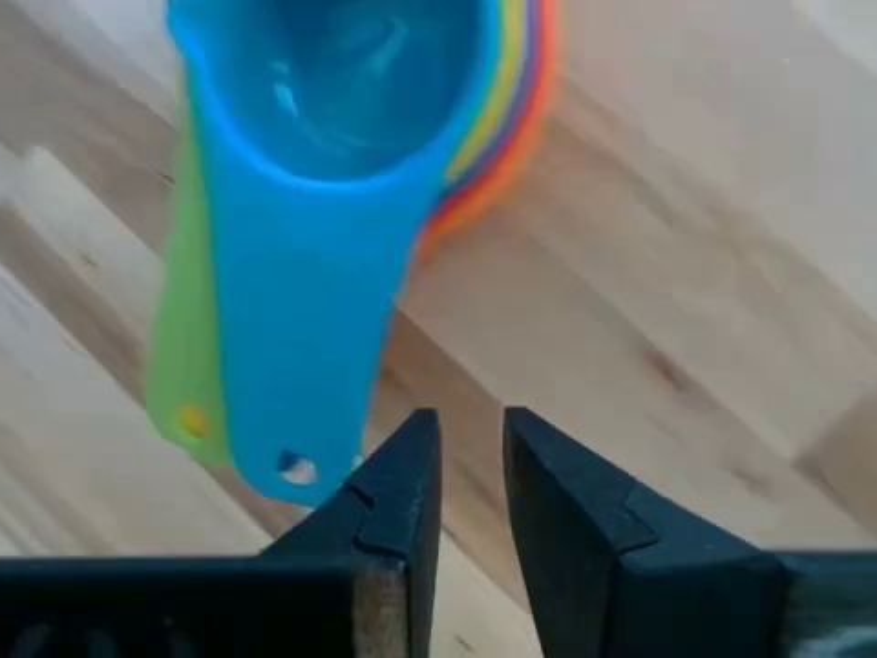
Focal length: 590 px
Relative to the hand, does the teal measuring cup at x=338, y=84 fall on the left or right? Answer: Left, as far as I can tell.
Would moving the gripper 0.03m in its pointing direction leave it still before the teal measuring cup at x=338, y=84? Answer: yes
